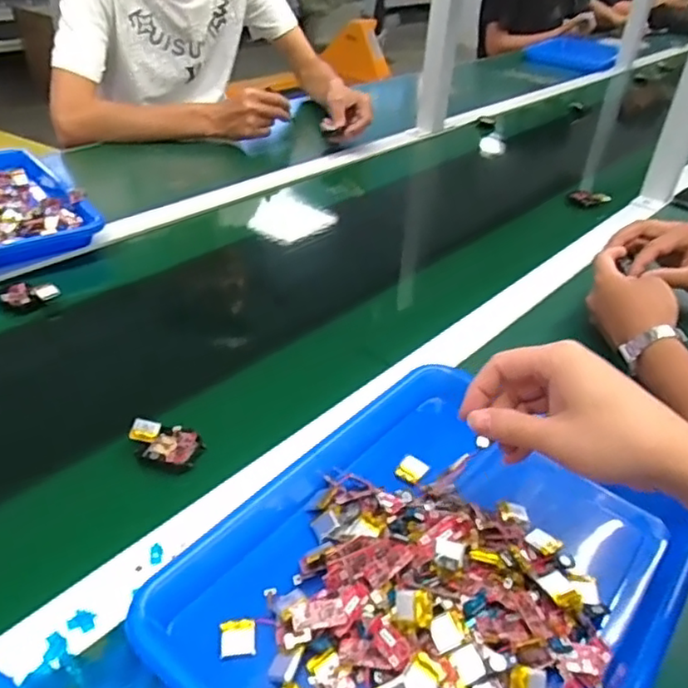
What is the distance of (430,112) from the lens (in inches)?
45.02

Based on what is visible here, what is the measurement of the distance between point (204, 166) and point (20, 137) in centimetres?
169.8

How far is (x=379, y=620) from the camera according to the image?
1.144 ft

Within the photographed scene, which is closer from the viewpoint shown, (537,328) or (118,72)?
(537,328)

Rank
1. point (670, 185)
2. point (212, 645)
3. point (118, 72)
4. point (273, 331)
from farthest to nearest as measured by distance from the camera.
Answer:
1. point (273, 331)
2. point (118, 72)
3. point (670, 185)
4. point (212, 645)

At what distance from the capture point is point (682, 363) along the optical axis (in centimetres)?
53.0

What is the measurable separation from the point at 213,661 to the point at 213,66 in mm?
1124

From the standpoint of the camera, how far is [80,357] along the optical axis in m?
1.23

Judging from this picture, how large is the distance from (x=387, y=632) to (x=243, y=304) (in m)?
1.06

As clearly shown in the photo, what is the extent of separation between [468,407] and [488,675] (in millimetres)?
153

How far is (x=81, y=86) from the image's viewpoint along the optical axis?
100.5 cm

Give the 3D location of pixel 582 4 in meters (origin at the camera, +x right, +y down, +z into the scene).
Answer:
(0.824, -1.171, 2.157)

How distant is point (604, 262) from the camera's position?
620 millimetres

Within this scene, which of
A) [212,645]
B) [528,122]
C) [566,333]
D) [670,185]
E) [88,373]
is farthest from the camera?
[528,122]

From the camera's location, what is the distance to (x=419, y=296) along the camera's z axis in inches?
52.87

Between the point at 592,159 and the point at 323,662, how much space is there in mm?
1788

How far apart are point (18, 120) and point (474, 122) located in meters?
1.97

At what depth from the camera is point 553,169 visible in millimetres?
1974

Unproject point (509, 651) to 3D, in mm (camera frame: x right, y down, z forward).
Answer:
(92, 171, 348)

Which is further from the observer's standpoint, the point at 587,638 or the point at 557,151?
the point at 557,151

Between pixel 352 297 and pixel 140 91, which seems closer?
pixel 140 91

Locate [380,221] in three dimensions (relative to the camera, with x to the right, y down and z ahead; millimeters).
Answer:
(76, -251, 1280)

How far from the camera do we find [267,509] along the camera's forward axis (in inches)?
17.40
